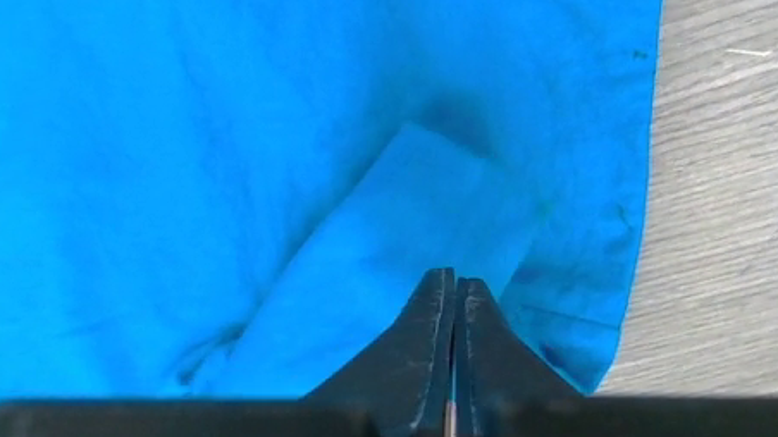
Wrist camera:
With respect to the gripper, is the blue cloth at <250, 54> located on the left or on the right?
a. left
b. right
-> a
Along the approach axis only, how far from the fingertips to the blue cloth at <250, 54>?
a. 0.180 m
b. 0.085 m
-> b
